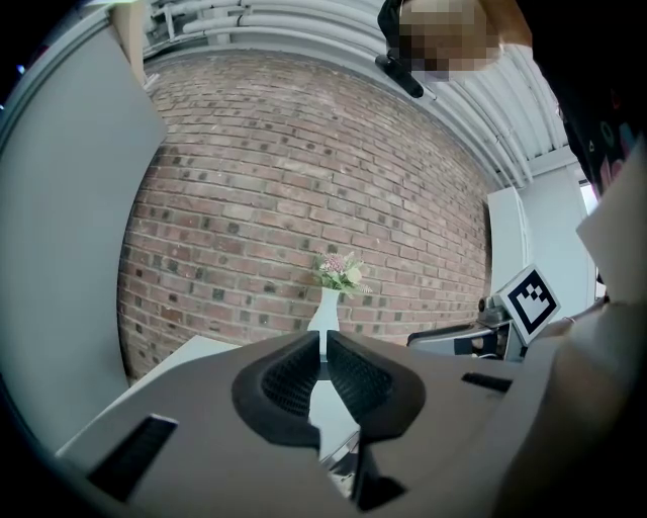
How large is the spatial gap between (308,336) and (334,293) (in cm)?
36.9

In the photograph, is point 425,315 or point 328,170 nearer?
point 328,170

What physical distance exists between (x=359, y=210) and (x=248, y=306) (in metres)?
0.573

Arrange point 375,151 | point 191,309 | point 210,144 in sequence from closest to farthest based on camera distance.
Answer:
point 191,309 < point 210,144 < point 375,151

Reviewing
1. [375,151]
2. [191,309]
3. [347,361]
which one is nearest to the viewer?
[347,361]

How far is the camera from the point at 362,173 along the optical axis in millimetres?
646

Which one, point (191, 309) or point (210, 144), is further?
point (210, 144)

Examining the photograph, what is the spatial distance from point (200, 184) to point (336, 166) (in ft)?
1.841

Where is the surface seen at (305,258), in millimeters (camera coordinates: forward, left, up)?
(554, 69, -5)

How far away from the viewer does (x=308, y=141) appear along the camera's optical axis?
1.921 ft

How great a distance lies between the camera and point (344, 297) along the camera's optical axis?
588 mm

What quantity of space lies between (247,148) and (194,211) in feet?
1.087

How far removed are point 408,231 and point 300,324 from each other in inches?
25.70

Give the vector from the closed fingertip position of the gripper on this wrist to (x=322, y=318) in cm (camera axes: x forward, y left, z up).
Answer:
(33.8, 1.3, -13.3)

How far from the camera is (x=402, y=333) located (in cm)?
66.3

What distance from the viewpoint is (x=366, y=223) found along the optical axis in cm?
63.3

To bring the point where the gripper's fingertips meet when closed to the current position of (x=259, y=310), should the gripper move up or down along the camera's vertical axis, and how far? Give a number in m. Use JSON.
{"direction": "down", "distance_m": 0.134}

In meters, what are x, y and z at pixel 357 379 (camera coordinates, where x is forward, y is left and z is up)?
(0.068, -0.018, -0.066)

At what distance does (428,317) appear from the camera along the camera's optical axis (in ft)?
2.349

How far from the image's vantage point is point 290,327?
20.67 inches

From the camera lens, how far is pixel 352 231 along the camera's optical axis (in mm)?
612

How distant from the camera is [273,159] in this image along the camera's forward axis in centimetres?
54.0

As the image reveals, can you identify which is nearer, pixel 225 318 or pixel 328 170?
pixel 225 318

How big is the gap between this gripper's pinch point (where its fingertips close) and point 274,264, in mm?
454

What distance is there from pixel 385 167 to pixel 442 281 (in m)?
0.712

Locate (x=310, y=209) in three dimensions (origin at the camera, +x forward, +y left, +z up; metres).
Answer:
(0.570, 0.053, 0.182)

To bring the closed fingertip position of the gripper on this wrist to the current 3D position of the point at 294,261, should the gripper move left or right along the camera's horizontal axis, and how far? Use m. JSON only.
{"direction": "left", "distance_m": 0.116}
